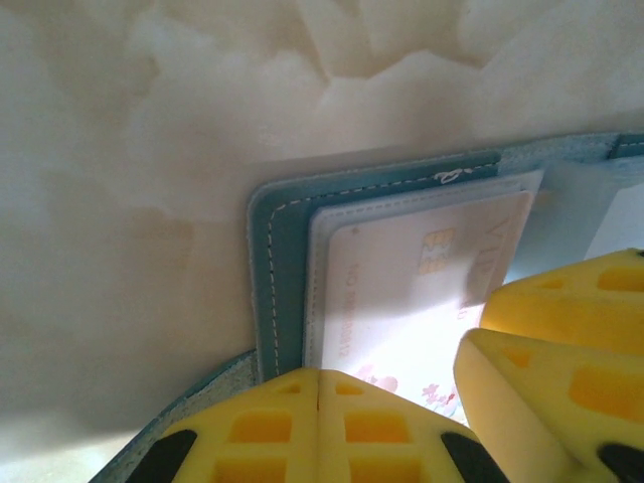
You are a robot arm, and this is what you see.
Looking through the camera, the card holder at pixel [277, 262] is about 78 mm away.
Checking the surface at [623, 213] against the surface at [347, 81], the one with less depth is the surface at [347, 81].
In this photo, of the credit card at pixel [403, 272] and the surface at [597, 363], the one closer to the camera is the surface at [597, 363].
